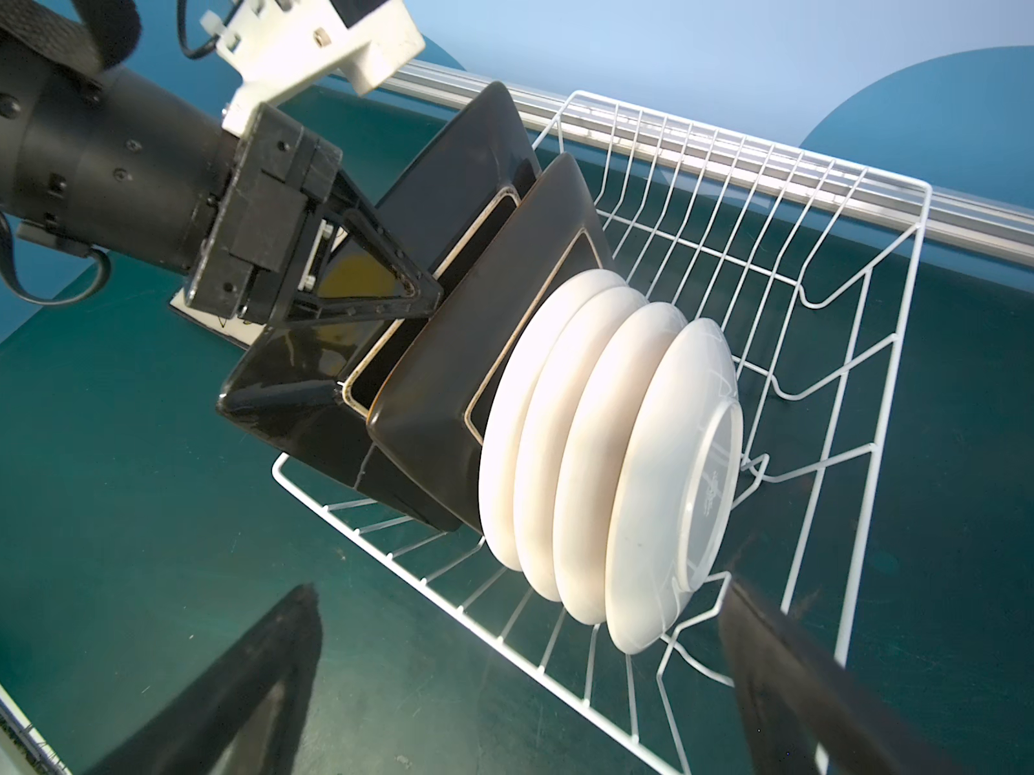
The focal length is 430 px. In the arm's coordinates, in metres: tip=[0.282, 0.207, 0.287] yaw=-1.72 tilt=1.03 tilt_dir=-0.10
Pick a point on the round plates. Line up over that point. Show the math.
Round plates: pixel (660, 483)
Where the gripper would land: (532, 630)
Gap right in the image ≈ 0.068 m
Gap up in the image ≈ 0.055 m
Image right, in the arm's axes = (cos(yaw), sin(yaw)) = (cos(-1.72), sin(-1.72)) = (-0.149, -0.989)
Image up, in the arm's axes = (-sin(yaw), cos(yaw)) = (0.989, -0.149)
Move = gap right × image right + gap up × image up = 0.068 × (-0.149, -0.989) + 0.055 × (0.989, -0.149) = (0.044, -0.075) m
Goal = tip + move = (0.282, 0.207) + (0.044, -0.075) = (0.326, 0.132) m
Length of the move = √(0.044² + (-0.075)²) = 0.087 m
Lined up to begin with (within 0.02 m)? 0.087 ≥ 0.02, so no
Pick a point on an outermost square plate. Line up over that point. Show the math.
Outermost square plate: pixel (477, 160)
Where the gripper would land: (532, 630)
Gap right in the image ≈ -0.020 m
Gap up in the image ≈ 0.205 m
Image right, in the arm's axes = (cos(yaw), sin(yaw)) = (cos(-1.72), sin(-1.72)) = (-0.149, -0.989)
Image up, in the arm's axes = (-sin(yaw), cos(yaw)) = (0.989, -0.149)
Move = gap right × image right + gap up × image up = -0.020 × (-0.149, -0.989) + 0.205 × (0.989, -0.149) = (0.206, -0.011) m
Goal = tip + move = (0.282, 0.207) + (0.206, -0.011) = (0.488, 0.196) m
Length of the move = √(0.206² + (-0.011)²) = 0.206 m
Lined up to begin with (within 0.02 m)? 0.206 ≥ 0.02, so no
